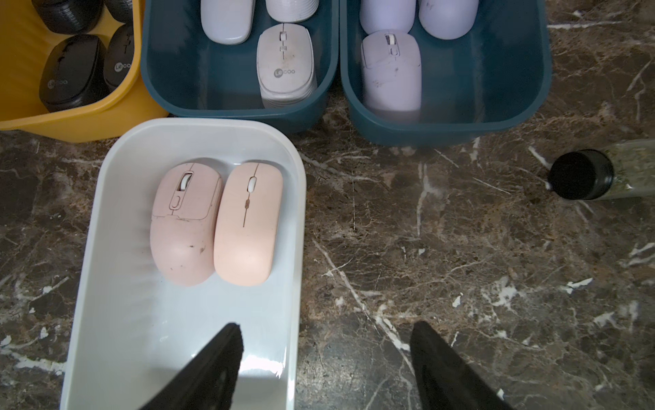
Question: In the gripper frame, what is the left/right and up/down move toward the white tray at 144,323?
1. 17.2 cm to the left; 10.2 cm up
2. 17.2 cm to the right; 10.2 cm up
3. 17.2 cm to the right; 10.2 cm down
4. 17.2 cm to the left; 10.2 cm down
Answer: 4.

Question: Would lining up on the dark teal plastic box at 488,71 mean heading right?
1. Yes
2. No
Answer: 1.

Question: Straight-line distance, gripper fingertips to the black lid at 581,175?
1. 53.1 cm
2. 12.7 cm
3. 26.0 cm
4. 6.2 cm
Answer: 3.

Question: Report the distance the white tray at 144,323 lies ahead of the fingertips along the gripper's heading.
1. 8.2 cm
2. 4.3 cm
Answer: 1.

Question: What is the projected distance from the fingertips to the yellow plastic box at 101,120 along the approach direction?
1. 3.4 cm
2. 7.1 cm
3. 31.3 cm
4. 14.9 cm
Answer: 4.

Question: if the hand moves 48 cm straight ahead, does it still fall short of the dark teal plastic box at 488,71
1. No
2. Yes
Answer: 1.

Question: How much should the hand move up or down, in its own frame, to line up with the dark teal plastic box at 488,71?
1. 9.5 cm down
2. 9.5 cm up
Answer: 2.

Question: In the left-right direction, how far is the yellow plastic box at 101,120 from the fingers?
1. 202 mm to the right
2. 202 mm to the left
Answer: 2.

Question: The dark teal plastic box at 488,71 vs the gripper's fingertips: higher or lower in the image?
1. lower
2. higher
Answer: 2.

